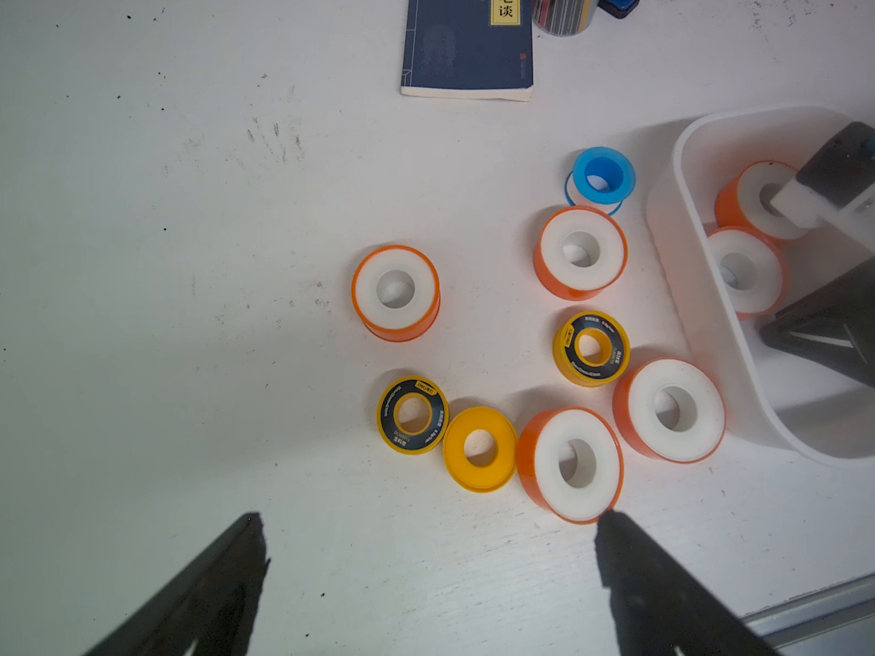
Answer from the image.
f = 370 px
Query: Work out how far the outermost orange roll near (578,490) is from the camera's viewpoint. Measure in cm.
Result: 24.9 centimeters.
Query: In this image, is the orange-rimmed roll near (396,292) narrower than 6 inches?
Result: Yes.
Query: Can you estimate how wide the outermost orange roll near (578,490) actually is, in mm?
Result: 75 millimeters.
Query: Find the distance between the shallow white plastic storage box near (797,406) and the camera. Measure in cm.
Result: 29.2 centimeters.
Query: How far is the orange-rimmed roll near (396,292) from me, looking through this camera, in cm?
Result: 31.6 centimeters.
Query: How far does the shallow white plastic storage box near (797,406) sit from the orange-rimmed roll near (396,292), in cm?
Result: 33.4 centimeters.
